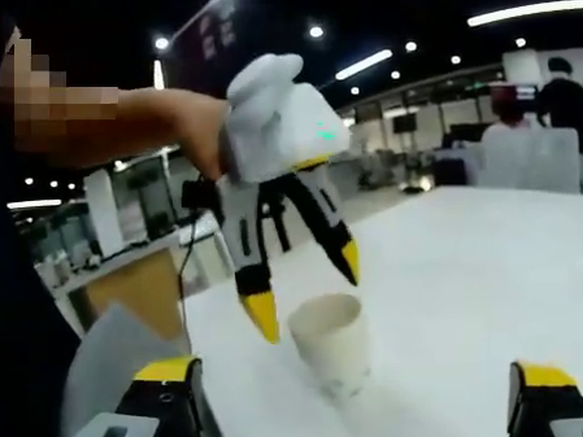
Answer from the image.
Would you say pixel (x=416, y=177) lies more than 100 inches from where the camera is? yep
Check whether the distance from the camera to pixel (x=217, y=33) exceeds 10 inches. yep
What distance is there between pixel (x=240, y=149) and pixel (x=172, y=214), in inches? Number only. 255.3
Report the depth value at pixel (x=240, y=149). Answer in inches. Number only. 6.5
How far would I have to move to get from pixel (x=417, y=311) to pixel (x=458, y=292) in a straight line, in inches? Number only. 3.3
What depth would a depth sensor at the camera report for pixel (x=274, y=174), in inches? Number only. 6.6
